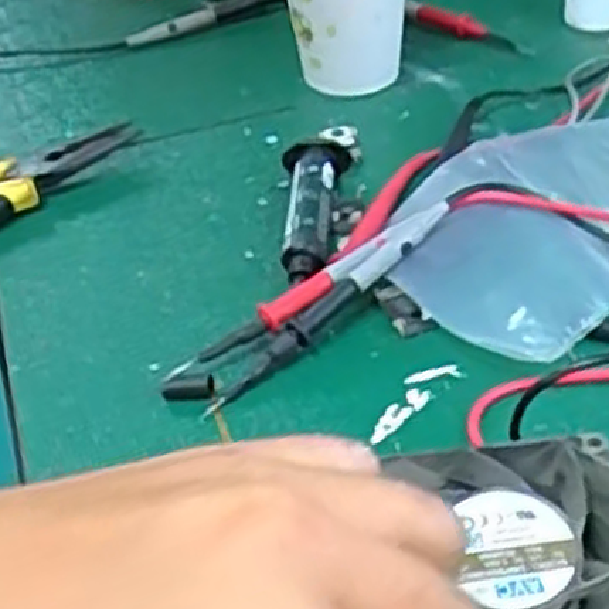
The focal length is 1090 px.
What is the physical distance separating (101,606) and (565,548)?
0.171 m

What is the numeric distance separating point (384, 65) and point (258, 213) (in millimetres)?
131

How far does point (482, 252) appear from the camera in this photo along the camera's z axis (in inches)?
17.85

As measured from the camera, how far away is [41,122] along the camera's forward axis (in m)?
0.603

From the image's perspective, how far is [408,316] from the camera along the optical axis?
0.444 metres

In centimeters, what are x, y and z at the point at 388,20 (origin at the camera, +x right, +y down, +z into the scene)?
(4.4, -14.7, 56.9)

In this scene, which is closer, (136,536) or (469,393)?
(136,536)

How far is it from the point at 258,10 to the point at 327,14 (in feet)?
0.408

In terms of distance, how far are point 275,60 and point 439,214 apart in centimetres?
19.5

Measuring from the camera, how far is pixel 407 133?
561mm

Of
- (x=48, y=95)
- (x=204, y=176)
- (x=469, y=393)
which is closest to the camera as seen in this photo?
(x=469, y=393)

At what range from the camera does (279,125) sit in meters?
0.575

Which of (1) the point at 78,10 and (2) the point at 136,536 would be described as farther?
(1) the point at 78,10

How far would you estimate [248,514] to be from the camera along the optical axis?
19.2 centimetres

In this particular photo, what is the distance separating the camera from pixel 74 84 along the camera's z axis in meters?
0.637

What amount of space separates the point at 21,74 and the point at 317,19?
19.0 cm

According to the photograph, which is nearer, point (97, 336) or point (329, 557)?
point (329, 557)

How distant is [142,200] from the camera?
21.10 inches

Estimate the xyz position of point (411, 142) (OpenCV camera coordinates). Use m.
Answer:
(0.054, -0.082, 0.556)

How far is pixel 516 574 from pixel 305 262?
19.1 centimetres

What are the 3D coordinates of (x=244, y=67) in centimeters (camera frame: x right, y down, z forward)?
(-3.4, -13.4, 62.0)

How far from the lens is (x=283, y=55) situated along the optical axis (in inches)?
24.14

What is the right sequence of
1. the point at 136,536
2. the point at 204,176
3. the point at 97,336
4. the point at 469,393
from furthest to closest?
the point at 204,176
the point at 97,336
the point at 469,393
the point at 136,536
